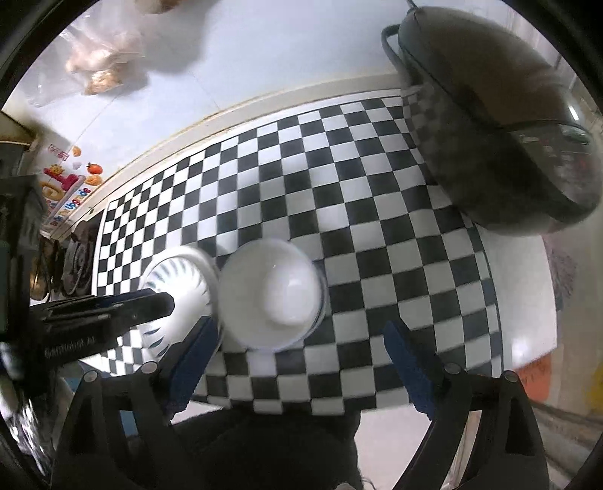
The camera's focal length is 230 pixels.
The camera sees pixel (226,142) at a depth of 44.9 cm.
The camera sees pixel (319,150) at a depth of 37.8 cm.
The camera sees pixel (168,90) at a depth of 33.2 cm.
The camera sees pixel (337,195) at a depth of 34.8 cm.
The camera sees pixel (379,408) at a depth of 25.6 cm.
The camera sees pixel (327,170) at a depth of 36.3 cm.
